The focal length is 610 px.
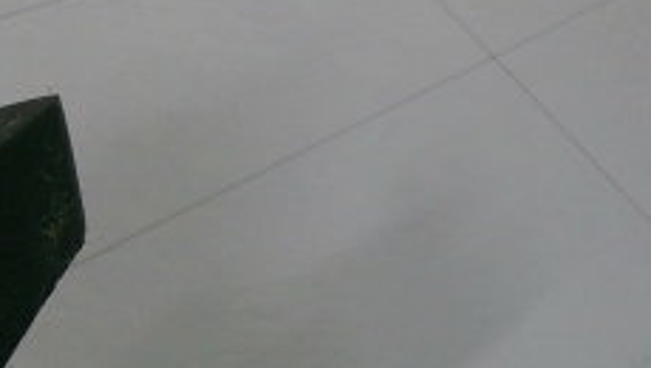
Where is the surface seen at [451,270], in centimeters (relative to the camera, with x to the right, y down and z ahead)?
(3.6, 2.4, 17.2)

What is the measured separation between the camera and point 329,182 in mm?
182

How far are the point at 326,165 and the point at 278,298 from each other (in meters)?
0.044

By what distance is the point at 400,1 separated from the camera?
225 mm

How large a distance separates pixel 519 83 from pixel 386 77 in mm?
48

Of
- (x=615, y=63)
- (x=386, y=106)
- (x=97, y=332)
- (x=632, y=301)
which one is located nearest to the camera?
(x=97, y=332)

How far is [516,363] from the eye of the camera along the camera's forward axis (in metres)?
0.160

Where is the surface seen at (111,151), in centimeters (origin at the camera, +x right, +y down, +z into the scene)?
(-6.2, -1.0, 17.9)

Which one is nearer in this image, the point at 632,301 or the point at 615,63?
the point at 632,301

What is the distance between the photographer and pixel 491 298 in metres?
0.169

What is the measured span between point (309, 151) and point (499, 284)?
0.221 feet

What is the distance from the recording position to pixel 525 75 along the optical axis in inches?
8.37

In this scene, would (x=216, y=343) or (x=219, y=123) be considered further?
(x=219, y=123)

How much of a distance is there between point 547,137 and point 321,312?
0.097 m

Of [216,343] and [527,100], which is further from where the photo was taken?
[527,100]

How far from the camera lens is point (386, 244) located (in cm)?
17.4

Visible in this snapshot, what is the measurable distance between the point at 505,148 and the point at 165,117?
0.352ft

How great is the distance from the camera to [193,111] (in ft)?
0.622

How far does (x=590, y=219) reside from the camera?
0.185m

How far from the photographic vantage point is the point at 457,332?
16.3cm

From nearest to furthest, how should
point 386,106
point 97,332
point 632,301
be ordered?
point 97,332 → point 632,301 → point 386,106

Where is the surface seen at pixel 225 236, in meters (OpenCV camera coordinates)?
(-0.027, 0.014, 0.170)

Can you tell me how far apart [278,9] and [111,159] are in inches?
3.15
